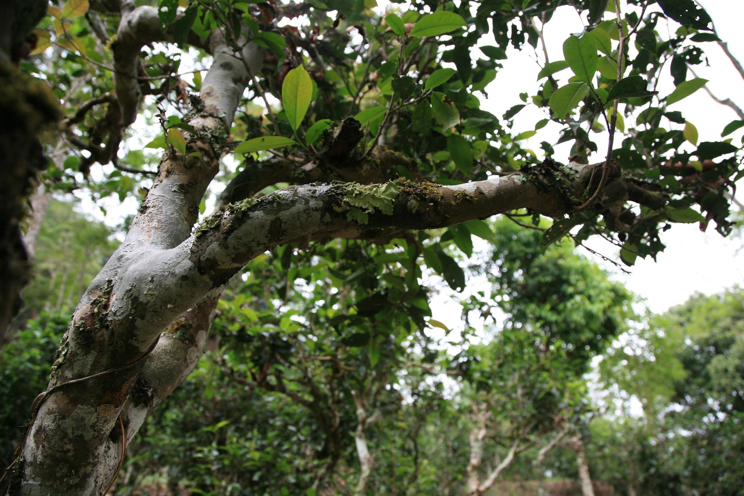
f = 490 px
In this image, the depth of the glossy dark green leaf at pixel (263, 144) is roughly 592 mm.
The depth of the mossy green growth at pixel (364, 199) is 532 mm.
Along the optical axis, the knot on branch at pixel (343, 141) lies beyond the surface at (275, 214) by 144 mm.
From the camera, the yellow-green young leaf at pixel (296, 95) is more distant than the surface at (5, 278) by 334 mm.
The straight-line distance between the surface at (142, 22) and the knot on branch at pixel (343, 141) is 435 mm.
